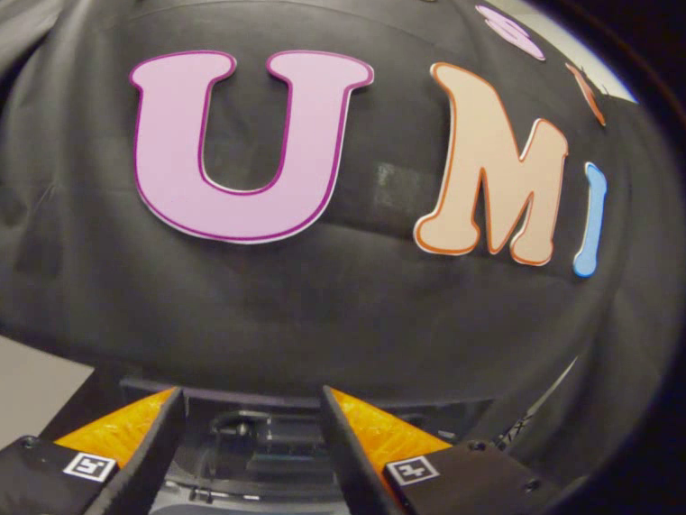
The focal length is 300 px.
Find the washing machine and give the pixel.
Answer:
(259, 494)

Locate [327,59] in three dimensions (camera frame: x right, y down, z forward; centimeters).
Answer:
(0.4, -26.2, 27.0)

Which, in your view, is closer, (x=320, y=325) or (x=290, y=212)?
(x=290, y=212)

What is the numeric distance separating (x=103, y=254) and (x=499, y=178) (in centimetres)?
54.6

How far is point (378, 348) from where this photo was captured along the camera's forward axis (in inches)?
15.47

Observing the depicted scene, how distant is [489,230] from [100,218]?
0.52 meters

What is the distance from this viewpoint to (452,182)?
1.097ft

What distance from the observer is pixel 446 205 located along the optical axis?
0.34 meters

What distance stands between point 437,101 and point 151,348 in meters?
0.55

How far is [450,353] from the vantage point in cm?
42.0

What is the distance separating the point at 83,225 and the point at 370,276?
39.6cm

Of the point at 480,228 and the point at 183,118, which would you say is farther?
the point at 480,228

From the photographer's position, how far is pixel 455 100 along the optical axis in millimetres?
301

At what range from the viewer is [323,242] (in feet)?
1.10

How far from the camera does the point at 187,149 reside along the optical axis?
0.28 meters

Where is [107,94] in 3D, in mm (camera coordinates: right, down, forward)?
(-284, -268, 240)

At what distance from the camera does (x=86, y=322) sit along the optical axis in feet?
1.06
